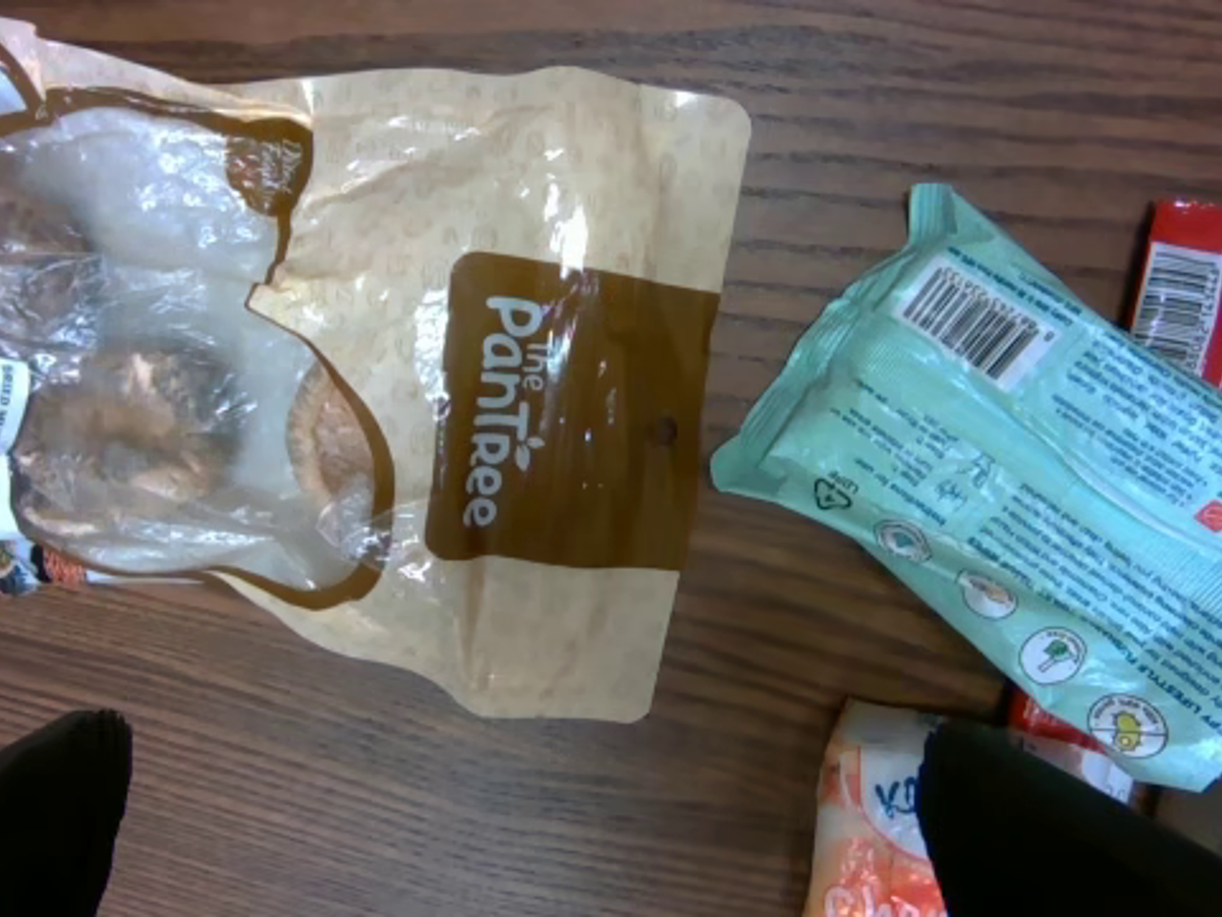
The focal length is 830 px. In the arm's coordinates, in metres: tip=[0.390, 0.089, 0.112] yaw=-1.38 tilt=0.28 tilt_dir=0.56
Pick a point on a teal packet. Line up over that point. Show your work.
Teal packet: pixel (1108, 520)
Spot straight below the gripper: (574, 530)
Offset right in the image ≈ 0.109 m
Offset up in the image ≈ 0.010 m
Image right, in the arm's axes = (cos(yaw), sin(yaw)) = (cos(-1.38), sin(-1.38)) = (0.190, -0.982)
Image up, in the arm's axes = (-sin(yaw), cos(yaw)) = (0.982, 0.190)
Move = offset right * image right + offset up * image up = 0.109 * (0.190, -0.982) + 0.010 * (0.982, 0.190) = (0.031, -0.105) m
Goal = tip + move = (0.390, 0.089) + (0.031, -0.105) = (0.421, -0.016) m
Distance to move = sqrt(0.031^2 + (-0.105)^2) = 0.109 m
Already lined up (within 0.02 m)? 0.109 >= 0.02, so no
